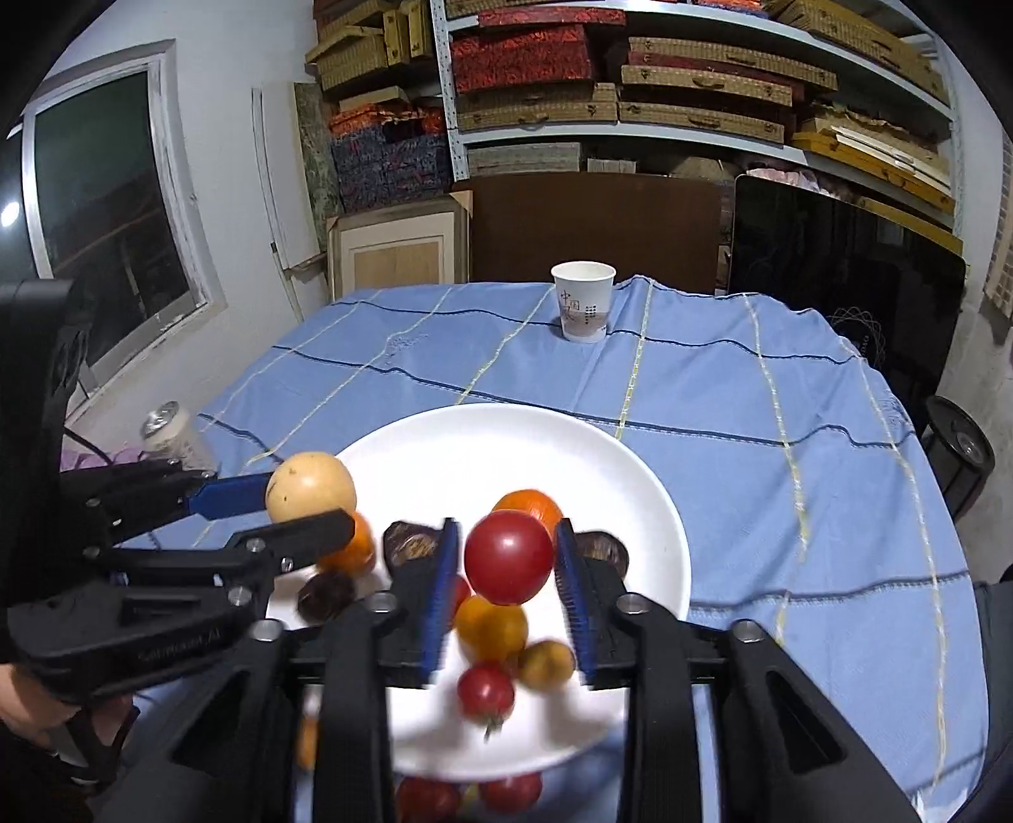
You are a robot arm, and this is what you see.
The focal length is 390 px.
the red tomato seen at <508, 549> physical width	0.03 m
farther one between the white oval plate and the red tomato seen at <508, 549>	the white oval plate
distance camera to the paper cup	0.39 m
